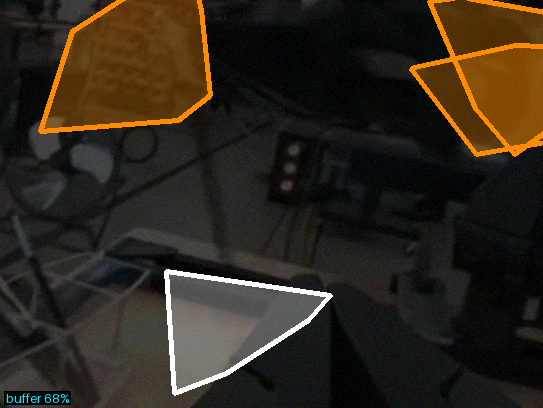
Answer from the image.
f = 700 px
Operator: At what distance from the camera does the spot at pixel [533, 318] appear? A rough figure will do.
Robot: 2 feet.
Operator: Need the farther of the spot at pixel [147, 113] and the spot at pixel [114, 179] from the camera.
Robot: The spot at pixel [147, 113].
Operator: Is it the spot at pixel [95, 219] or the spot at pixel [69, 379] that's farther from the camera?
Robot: The spot at pixel [95, 219].
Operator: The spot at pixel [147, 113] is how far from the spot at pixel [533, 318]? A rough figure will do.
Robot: 15 feet.
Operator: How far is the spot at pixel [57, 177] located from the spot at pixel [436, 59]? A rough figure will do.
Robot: 10 feet.
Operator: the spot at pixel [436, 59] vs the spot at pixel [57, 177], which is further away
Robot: The spot at pixel [57, 177].
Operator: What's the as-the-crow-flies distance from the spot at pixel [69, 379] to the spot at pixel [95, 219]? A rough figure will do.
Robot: 10 feet.
